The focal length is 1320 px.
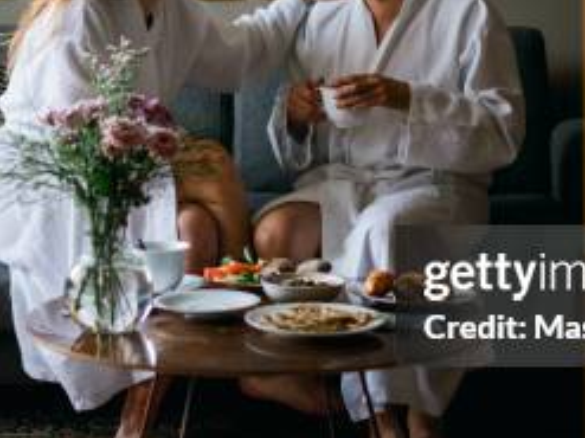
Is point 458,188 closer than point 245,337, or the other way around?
point 245,337

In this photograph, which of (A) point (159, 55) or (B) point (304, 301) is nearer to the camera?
(B) point (304, 301)

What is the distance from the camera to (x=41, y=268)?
3.07m

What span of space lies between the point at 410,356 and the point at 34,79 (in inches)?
53.8

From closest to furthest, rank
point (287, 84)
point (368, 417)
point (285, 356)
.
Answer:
point (285, 356)
point (368, 417)
point (287, 84)

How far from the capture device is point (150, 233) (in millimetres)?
3178

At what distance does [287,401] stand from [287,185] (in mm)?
842

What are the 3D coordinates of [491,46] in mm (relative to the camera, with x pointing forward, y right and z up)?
(3316, 502, 437)

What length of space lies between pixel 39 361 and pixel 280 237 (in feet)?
2.14

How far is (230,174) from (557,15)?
1.40 meters

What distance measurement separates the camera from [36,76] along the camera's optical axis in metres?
3.22

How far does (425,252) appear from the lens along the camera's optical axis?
10.4 ft

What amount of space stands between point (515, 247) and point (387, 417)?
66 centimetres

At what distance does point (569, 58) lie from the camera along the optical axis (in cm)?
417

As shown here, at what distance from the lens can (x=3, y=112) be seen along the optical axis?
3.51 metres

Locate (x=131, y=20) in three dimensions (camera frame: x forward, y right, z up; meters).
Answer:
(3.32, -0.41, 0.51)

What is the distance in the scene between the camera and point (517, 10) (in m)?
4.14

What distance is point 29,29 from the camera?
3.27 meters

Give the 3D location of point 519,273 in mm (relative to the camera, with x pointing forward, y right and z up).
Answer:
(3461, 592, -140)

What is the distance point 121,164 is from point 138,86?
2.99 ft

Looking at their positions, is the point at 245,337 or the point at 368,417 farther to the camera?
the point at 368,417

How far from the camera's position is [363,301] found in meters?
2.65

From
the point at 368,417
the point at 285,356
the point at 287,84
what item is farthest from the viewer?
the point at 287,84
